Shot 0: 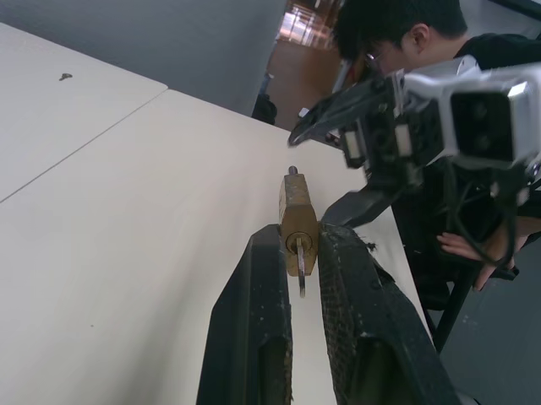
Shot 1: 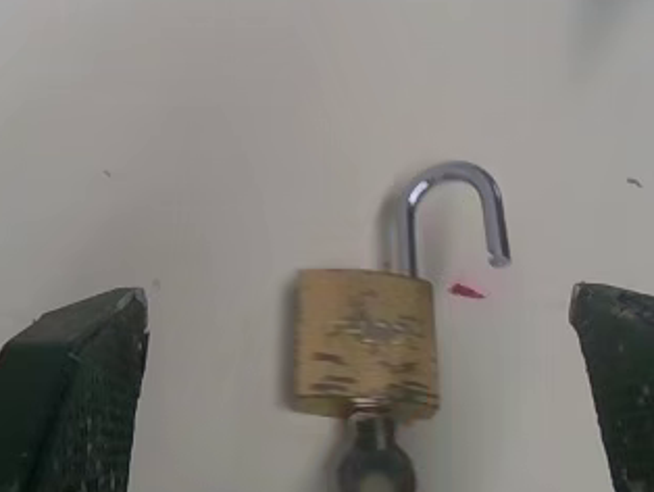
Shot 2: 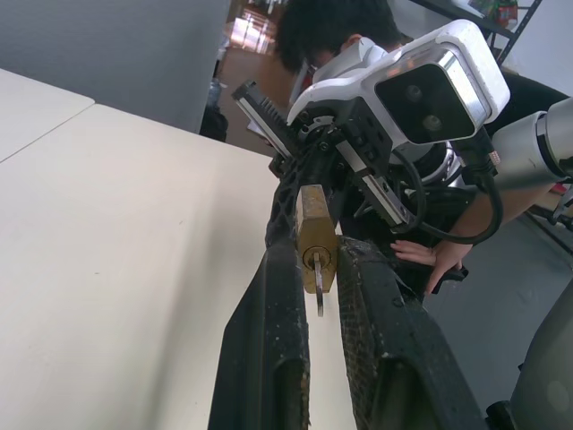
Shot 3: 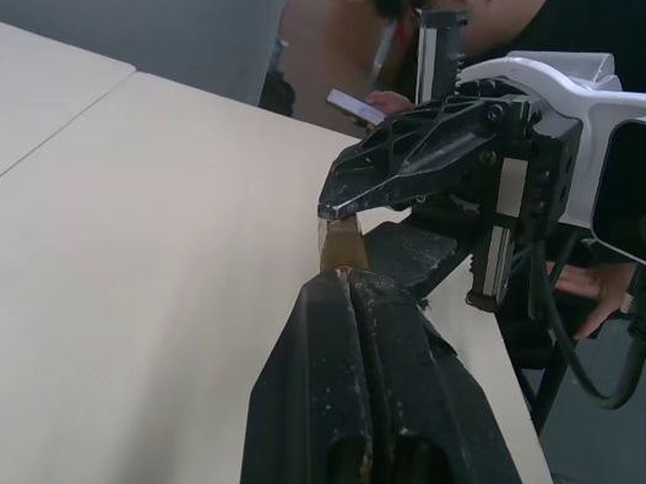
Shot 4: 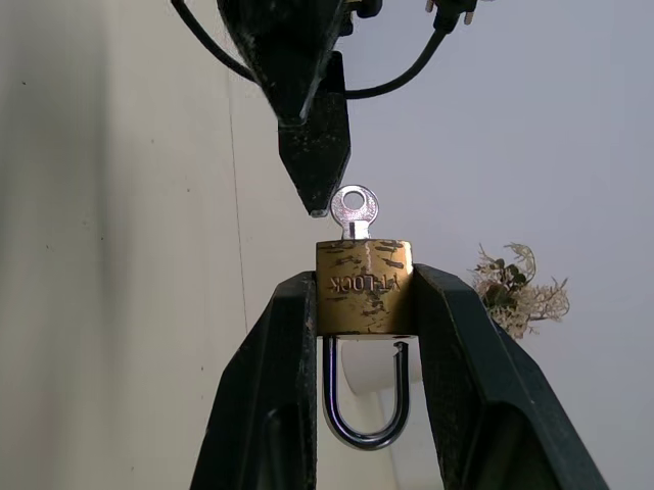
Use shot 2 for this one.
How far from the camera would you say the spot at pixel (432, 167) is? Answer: 290mm.
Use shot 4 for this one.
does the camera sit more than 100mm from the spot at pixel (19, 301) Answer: Yep.
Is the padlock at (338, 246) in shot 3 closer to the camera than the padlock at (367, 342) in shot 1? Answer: Yep.
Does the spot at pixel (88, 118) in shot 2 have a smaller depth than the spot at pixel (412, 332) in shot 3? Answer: Nope.
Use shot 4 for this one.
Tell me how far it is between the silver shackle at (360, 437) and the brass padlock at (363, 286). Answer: 39mm.
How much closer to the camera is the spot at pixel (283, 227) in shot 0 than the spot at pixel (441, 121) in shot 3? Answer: 34mm.
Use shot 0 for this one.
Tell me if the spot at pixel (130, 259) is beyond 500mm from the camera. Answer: Nope.
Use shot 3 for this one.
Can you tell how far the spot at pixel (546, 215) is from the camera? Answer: 154mm.
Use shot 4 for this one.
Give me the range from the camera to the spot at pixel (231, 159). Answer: 413mm.
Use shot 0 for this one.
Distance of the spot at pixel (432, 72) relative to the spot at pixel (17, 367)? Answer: 288mm.
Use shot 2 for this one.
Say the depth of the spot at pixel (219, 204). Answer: 416mm.
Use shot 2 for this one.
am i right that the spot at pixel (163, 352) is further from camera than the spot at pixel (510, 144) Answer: Nope.
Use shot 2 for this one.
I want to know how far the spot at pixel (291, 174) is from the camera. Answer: 180mm.
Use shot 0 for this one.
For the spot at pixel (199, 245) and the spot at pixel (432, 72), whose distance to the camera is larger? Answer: The spot at pixel (199, 245).
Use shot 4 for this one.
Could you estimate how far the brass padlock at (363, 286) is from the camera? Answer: 96mm.
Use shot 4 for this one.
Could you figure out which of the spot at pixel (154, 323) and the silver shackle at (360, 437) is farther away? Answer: The spot at pixel (154, 323).
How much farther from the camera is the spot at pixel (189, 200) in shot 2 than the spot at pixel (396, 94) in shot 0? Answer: 207mm.
